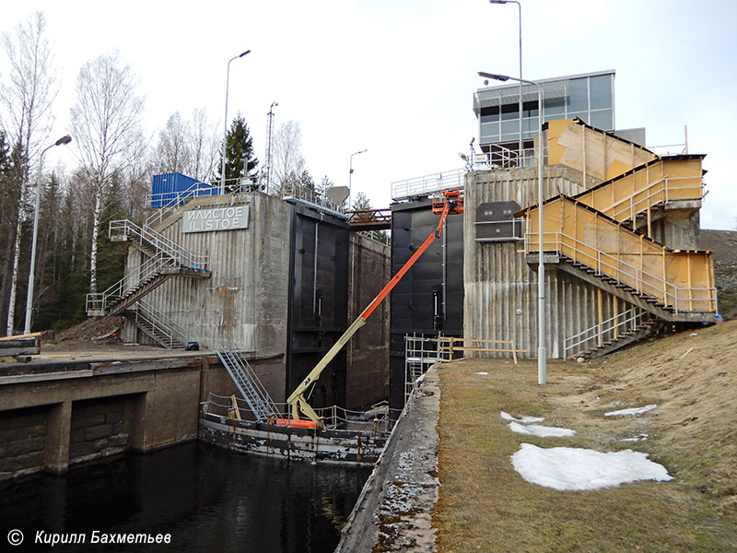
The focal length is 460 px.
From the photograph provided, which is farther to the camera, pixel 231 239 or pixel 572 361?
pixel 231 239

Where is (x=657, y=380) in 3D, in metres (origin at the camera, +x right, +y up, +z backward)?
(6.68, -2.40, -10.53)

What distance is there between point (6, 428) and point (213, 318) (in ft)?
33.7

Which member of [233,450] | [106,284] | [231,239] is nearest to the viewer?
[233,450]

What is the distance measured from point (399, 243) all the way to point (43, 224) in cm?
3216

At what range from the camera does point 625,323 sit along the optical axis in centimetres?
1797

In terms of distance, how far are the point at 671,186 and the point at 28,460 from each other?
25.5 meters

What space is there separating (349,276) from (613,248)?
17844mm

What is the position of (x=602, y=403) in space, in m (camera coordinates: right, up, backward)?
(4.82, -2.62, -9.41)

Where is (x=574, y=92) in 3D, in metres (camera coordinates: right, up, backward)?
(16.38, 14.62, -36.25)

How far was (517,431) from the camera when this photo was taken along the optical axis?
7.24m

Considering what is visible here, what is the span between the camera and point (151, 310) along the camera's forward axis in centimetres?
2570

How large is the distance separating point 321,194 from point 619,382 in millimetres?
22948

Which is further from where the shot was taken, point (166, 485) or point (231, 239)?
point (231, 239)

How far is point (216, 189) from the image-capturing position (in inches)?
1092

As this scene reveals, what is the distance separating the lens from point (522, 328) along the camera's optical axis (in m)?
19.5

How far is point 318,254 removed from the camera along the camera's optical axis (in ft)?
91.9

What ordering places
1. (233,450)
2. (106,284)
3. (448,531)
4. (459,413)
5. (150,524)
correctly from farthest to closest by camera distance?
(106,284)
(233,450)
(150,524)
(459,413)
(448,531)

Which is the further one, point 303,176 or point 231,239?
point 303,176

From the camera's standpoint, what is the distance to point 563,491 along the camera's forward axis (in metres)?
4.75

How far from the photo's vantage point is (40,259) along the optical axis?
1447 inches

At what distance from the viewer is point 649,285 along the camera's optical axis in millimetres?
16609

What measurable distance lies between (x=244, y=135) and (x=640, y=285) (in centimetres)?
4334
